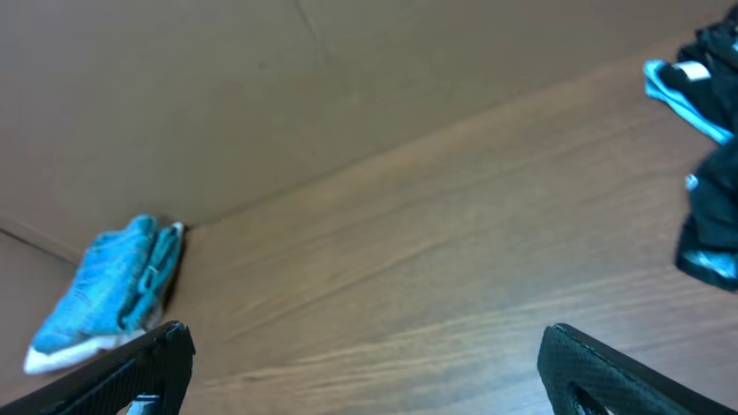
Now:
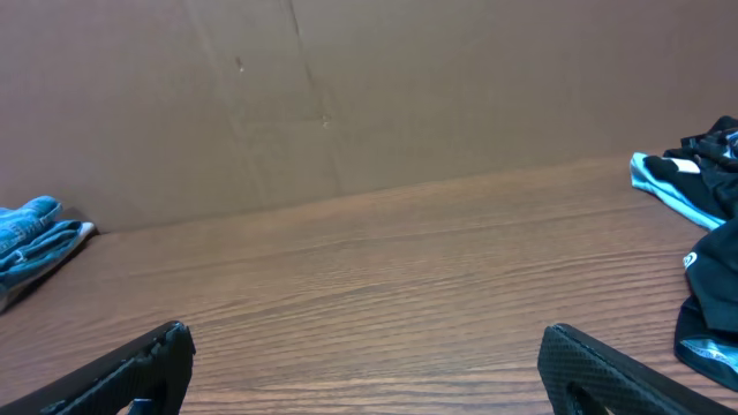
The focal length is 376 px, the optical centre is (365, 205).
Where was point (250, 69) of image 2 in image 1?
[275, 69]
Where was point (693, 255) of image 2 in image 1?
[693, 178]
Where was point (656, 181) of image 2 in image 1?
[668, 91]
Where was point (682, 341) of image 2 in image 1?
[681, 253]
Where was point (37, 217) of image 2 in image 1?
[146, 235]
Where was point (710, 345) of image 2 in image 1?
[700, 254]
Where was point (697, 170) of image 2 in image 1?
[706, 74]
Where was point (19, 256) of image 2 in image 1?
[152, 270]
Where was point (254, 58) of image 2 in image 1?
[275, 58]
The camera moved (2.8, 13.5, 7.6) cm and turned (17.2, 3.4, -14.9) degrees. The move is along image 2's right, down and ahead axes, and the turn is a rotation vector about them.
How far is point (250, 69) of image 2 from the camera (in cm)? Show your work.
Match in image 1: (275, 69)
Lens distortion: small
Without the rotation = (275, 69) rotated by (-17.2, -3.4, 14.9) degrees = (280, 165)
Shift in y = 165 - 69 = 96 px
Pixels from centre = 165 - 205 = -40 px
Depth = (focal length · move down - pixels from centre · move ahead) / shift = (376 · 13.5 - (-40) · 7.6) / 96 = (5076 - (-304)) / 96 = 5380 / 96 = 56.0 cm
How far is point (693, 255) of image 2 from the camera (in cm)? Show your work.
Match in image 1: (693, 178)
Lens distortion: small
Without the rotation = (693, 178) rotated by (-17.2, -3.4, 14.9) degrees = (654, 374)
Shift in y = 374 - 255 = 119 px
Pixels from centre = 374 - 205 = 169 px
Depth = (focal length · move down - pixels from centre · move ahead) / shift = (376 · 13.5 - 169 · 7.6) / 119 = (5076 - 1284.4) / 119 = 3791.6 / 119 = 31.9 cm
